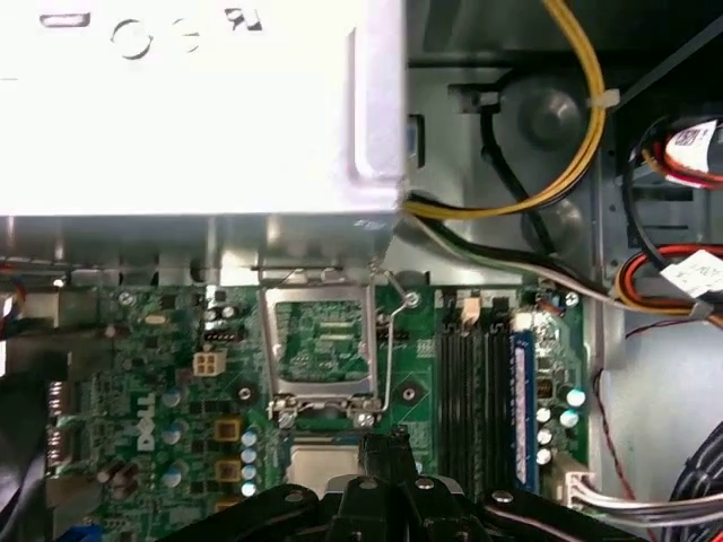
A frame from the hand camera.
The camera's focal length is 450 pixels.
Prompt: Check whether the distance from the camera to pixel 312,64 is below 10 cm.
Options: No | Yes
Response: Yes

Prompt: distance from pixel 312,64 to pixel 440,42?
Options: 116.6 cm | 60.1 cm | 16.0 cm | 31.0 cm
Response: 16.0 cm

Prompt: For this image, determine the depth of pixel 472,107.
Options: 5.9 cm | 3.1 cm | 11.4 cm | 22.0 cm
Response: 22.0 cm

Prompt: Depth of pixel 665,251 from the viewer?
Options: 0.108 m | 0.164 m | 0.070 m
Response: 0.164 m

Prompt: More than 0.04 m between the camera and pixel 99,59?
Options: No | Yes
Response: Yes

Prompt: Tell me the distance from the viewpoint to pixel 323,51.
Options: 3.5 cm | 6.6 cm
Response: 6.6 cm

